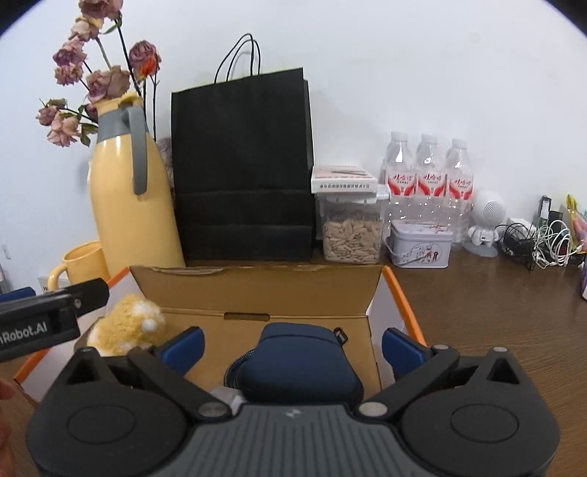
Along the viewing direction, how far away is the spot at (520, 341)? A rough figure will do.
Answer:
10 inches
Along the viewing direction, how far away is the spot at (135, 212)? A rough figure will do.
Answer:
13 inches
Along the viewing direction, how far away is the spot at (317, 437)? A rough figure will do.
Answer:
2 inches
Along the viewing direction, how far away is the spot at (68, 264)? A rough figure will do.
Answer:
14 inches
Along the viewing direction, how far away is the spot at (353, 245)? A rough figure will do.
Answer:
17 inches
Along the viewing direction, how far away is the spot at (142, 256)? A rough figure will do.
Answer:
15 inches
